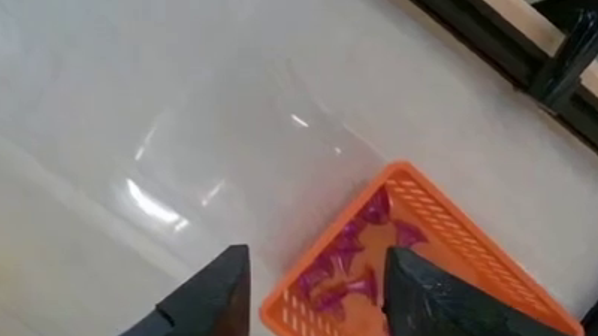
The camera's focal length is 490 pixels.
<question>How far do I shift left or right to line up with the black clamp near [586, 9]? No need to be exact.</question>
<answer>That's 7 in to the right.</answer>
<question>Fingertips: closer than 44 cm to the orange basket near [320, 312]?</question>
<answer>yes</answer>
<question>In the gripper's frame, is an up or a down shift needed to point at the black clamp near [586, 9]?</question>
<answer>It's up.</answer>
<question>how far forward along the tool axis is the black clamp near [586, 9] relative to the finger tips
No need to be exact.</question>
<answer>Around 8 in to go.</answer>
